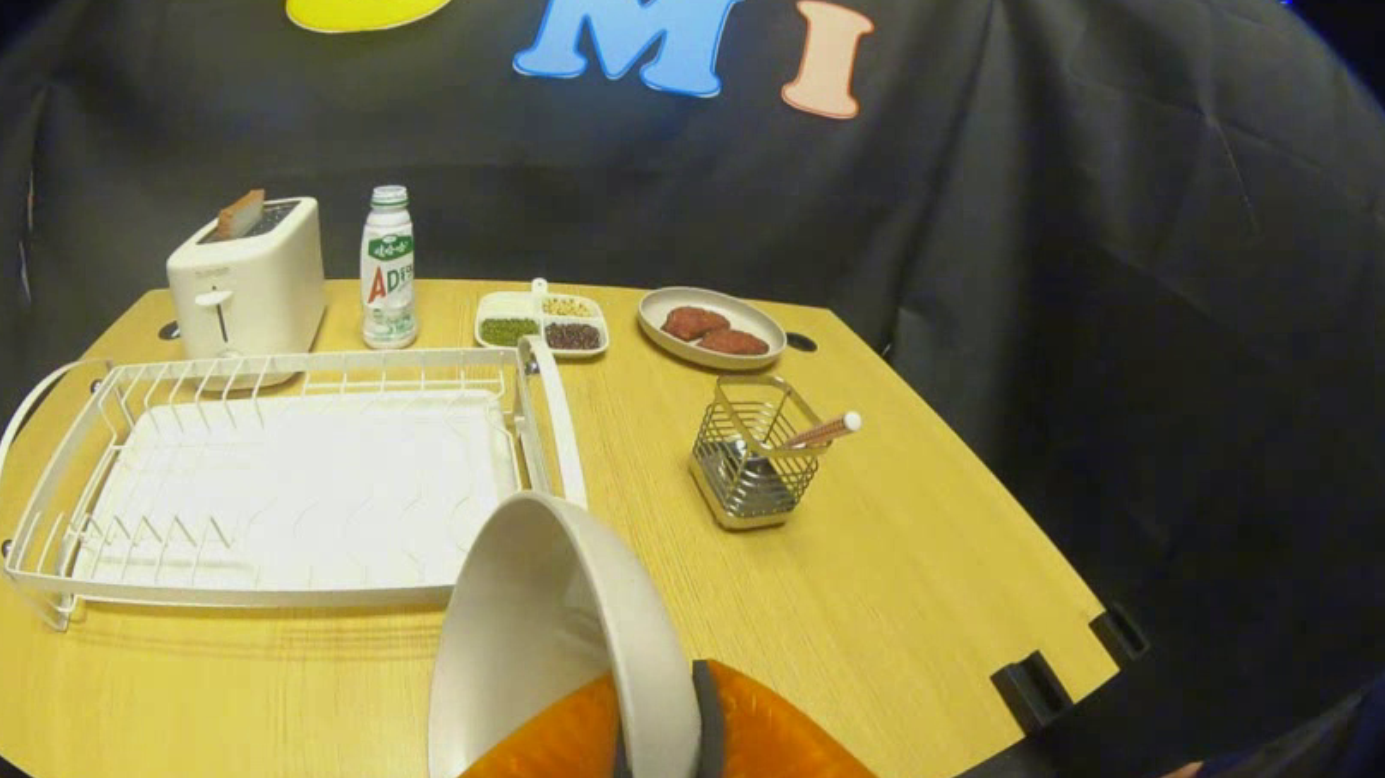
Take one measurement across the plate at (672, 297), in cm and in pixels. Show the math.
Real size: about 19.7 cm
Edge pixels: (640, 308), (781, 350)
Size in pixels = sqrt((781 - 640)^2 + (350 - 308)^2) = 147 px
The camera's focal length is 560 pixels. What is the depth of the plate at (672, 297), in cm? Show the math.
Distance from the camera = focal length * real size / size in pixels = 560 * 19.7 / 147 = 75.0 cm
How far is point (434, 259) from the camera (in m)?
0.792
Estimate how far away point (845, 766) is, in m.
0.085
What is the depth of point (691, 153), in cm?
82.8
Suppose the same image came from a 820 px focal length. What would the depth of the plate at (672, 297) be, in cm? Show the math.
Distance from the camera = focal length * real size / size in pixels = 820 * 19.7 / 147 = 109.9 cm
